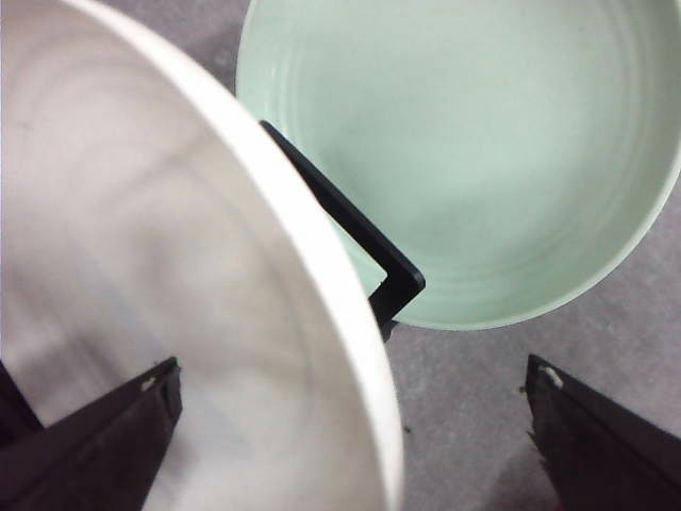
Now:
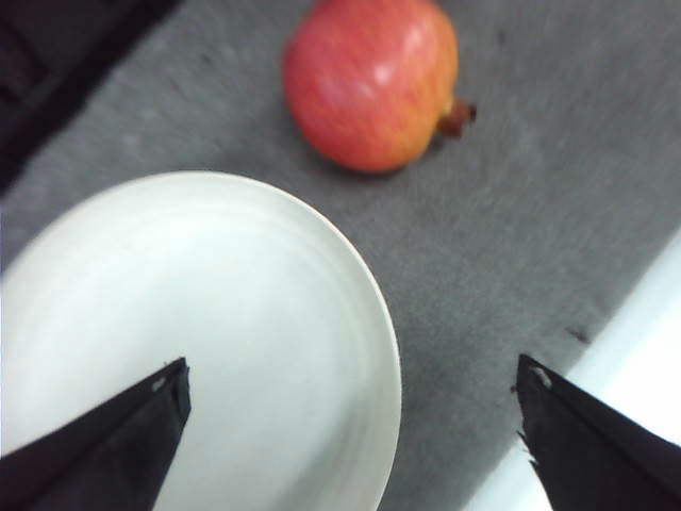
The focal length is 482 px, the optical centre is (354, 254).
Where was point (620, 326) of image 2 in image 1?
out of view
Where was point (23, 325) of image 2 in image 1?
out of view
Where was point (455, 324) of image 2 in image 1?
out of view
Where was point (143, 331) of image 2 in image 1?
out of view
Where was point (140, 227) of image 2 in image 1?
out of view
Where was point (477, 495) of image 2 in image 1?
out of view
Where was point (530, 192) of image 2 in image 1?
out of view
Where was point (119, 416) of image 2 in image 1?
on the gripper
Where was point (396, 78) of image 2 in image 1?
out of view
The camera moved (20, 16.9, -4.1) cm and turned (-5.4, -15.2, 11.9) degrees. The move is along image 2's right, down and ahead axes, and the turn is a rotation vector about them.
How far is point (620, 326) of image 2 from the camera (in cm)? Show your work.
In image 1: out of view, so can't triangulate
Depth ≈ 22.1 cm
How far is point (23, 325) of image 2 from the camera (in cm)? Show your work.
In image 1: out of view, so can't triangulate
Depth ≈ 24.2 cm
